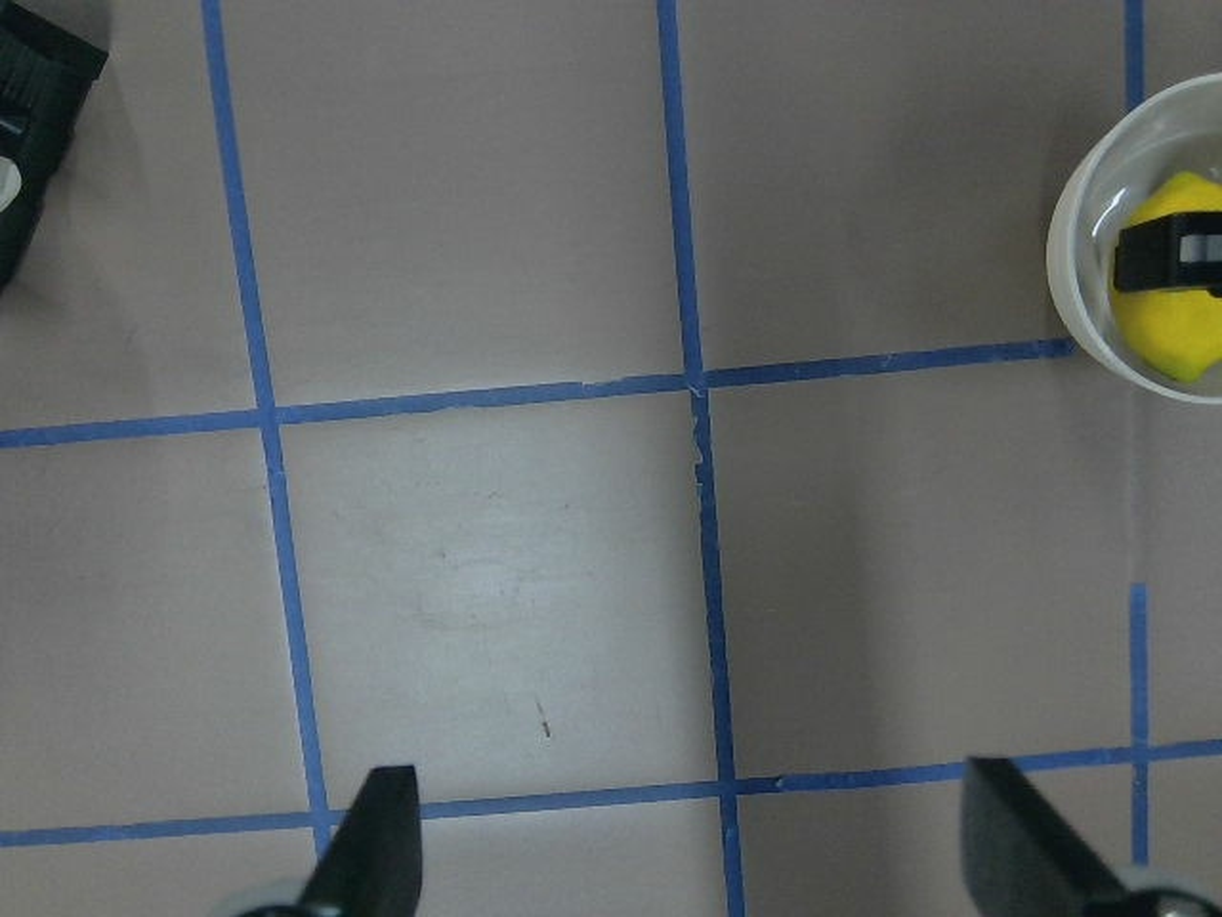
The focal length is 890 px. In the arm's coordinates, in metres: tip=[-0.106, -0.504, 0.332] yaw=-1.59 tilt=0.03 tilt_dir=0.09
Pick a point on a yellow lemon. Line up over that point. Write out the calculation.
Yellow lemon: at (1173, 329)
Where the gripper would land: (645, 513)
Gap right in the picture ≈ 0.258 m
Gap up in the picture ≈ 0.093 m
Picture right, in the arm's axes = (cos(yaw), sin(yaw)) = (cos(-1.59), sin(-1.59)) = (-0.019, -1.000)
Picture up, in the arm's axes = (-sin(yaw), cos(yaw)) = (1.000, -0.019)
Move = gap right · picture right + gap up · picture up = 0.258 · (-0.019, -1.000) + 0.093 · (1.000, -0.019) = (0.088, -0.260) m
Target = tip + move = (-0.106, -0.504) + (0.088, -0.260) = (-0.018, -0.764) m
Length of the move = √(0.088² + (-0.260)²) = 0.274 m
Lined up before moving (within 0.02 m)? 0.274 ≥ 0.02, so no
